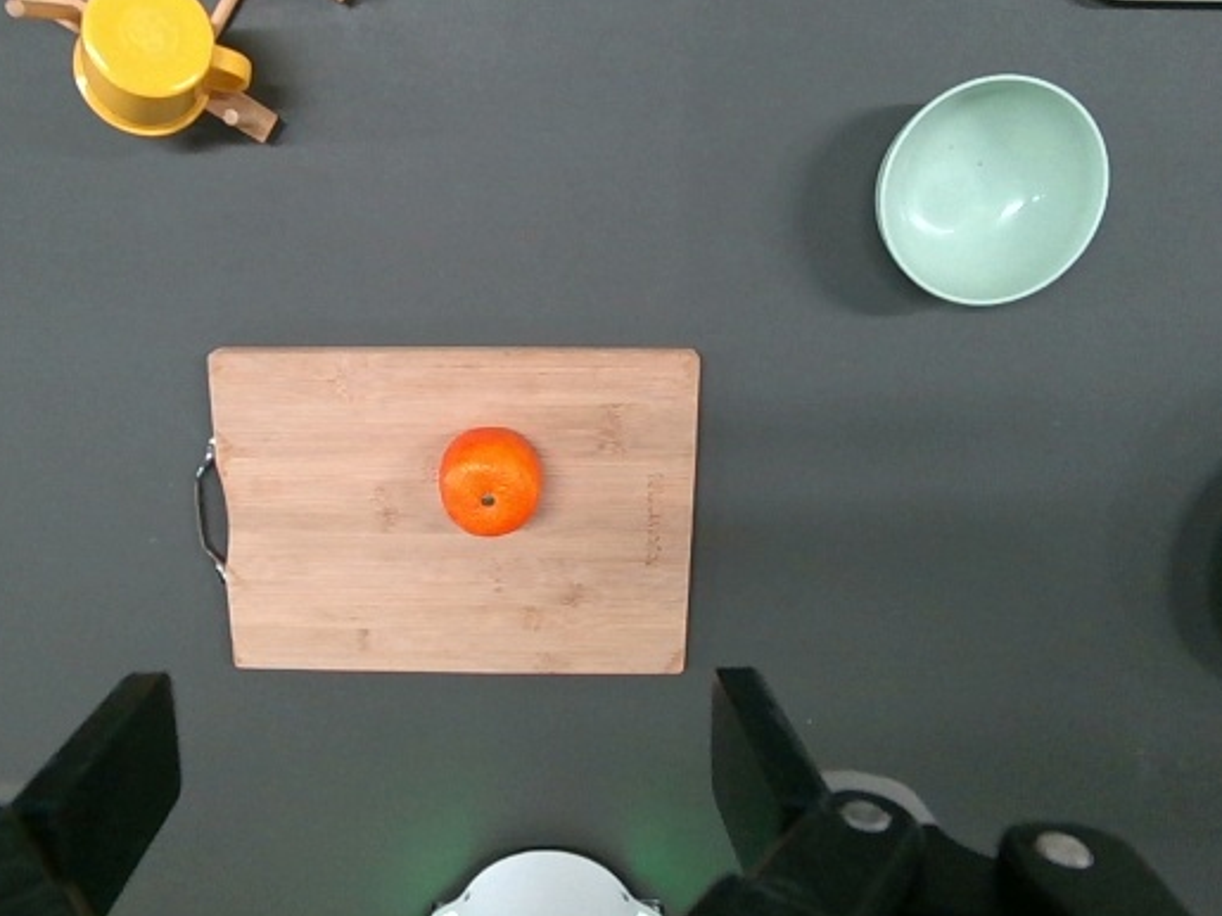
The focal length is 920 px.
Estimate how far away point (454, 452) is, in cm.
59.5
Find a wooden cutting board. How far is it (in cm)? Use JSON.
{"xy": [352, 573], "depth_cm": 65.7}
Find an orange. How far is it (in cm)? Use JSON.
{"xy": [489, 466], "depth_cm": 57.4}
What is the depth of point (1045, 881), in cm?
9.2
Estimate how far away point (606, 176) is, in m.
0.599
